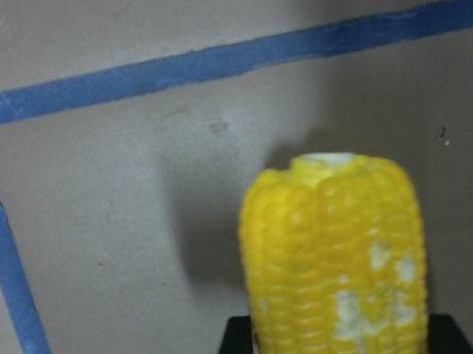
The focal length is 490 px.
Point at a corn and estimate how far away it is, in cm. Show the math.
Pixel: (329, 261)
Endpoints: (247, 289), (425, 283)
Size in the image = √((425 − 247)² + (289 − 283)²) = 178 px
Actual size ≈ 4.9 cm
Distance from the camera = focal length × actual size / size in the image = 490 × 4.9 / 178 = 13.5 cm
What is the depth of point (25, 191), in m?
0.162
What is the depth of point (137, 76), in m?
0.156
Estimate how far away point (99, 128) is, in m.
0.159
